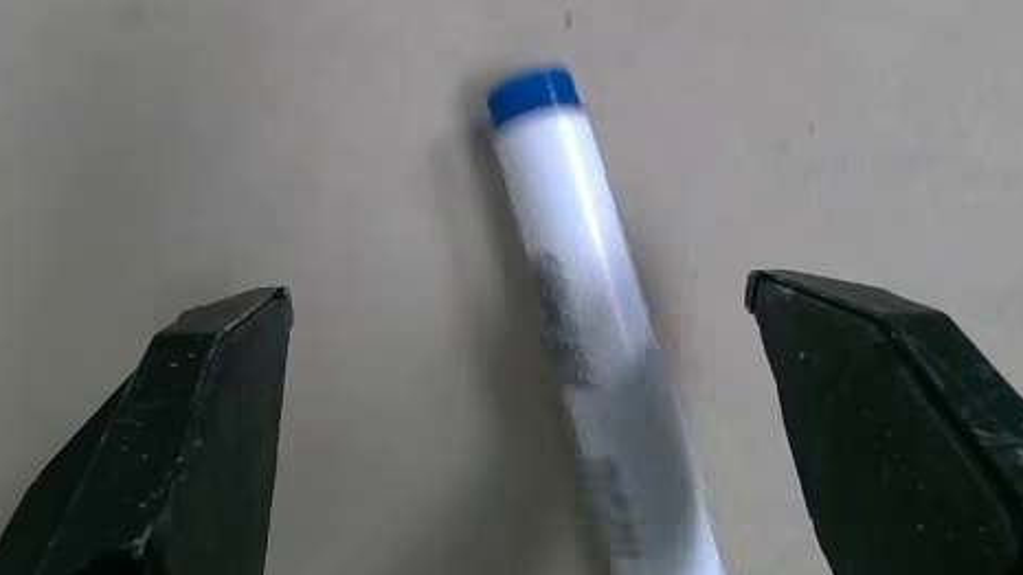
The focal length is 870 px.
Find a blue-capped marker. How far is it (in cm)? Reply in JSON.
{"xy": [600, 365], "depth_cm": 11.2}
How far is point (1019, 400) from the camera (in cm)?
6.8
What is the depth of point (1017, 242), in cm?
12.6
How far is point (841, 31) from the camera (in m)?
0.134
